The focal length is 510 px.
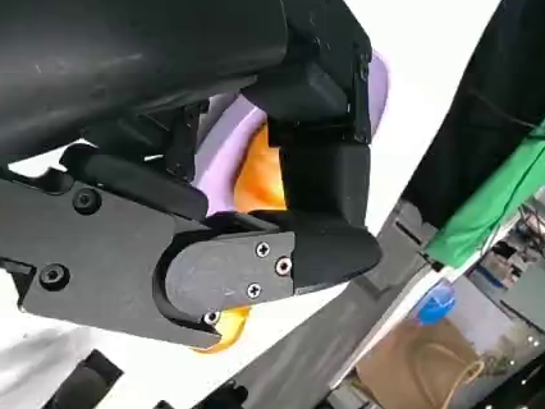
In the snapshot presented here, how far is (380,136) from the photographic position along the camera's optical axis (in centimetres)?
52.5

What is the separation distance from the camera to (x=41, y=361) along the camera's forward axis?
35.8 cm

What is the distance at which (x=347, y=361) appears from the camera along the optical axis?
128.6cm

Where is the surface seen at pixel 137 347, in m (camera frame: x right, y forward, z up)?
(-0.119, 0.453, -0.127)

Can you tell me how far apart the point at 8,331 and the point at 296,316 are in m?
0.523

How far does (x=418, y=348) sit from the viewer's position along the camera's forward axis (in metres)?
1.310

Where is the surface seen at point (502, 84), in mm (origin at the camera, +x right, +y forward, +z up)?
(360, 770, 188)

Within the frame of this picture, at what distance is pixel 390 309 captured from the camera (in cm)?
116.2

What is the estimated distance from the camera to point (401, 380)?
4.211 ft

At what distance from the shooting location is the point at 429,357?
128.7 centimetres

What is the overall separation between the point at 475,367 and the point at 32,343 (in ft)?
3.919

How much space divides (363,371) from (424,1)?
1.140 m

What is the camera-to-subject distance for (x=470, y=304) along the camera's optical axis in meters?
5.360

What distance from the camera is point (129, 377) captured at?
48.9 cm

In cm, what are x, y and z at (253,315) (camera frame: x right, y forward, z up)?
(-2.2, 63.1, -13.8)
